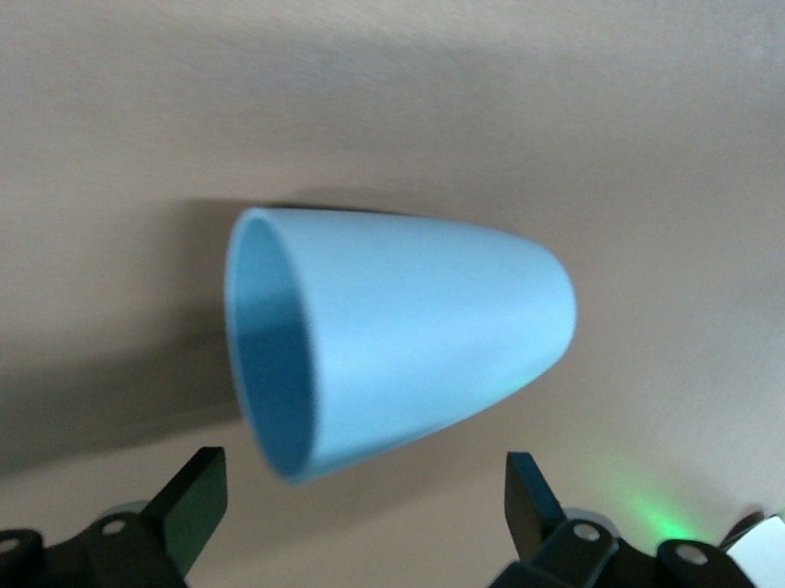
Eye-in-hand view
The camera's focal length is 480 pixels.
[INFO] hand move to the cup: right 0.01 m; up 0.06 m; back 0.05 m
